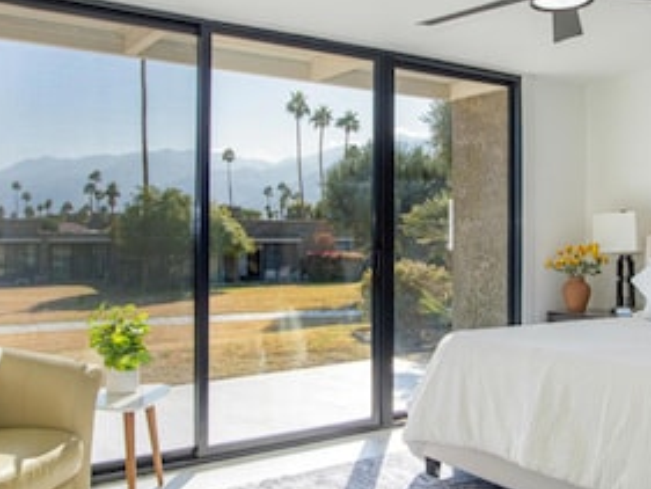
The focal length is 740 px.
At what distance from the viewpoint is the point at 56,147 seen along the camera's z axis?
3.98 metres

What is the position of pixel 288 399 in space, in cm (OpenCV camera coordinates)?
(-20, 92, 455)

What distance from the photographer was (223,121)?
14.1ft

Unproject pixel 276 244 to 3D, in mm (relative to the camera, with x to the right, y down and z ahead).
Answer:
(-263, -6, 4459)

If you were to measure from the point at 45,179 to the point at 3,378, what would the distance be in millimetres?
1171

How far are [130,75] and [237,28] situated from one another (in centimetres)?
65

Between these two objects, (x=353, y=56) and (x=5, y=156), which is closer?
(x=5, y=156)

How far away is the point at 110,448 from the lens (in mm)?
4054

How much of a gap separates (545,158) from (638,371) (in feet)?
9.73

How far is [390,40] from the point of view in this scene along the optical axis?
4.55m

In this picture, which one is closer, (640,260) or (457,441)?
(457,441)

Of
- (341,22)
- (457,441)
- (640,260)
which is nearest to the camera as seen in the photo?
(457,441)

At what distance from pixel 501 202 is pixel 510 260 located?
44 centimetres

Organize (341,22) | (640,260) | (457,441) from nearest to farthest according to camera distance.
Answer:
1. (457,441)
2. (341,22)
3. (640,260)

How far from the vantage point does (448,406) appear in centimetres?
357

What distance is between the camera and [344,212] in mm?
4673

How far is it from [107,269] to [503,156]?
2839 mm

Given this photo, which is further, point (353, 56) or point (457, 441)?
point (353, 56)

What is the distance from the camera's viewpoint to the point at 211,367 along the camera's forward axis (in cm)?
432

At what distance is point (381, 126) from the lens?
476 cm

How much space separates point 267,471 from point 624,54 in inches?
133

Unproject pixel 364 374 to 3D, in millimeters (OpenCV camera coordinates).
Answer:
(272, 823, 4780)

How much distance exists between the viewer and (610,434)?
271cm
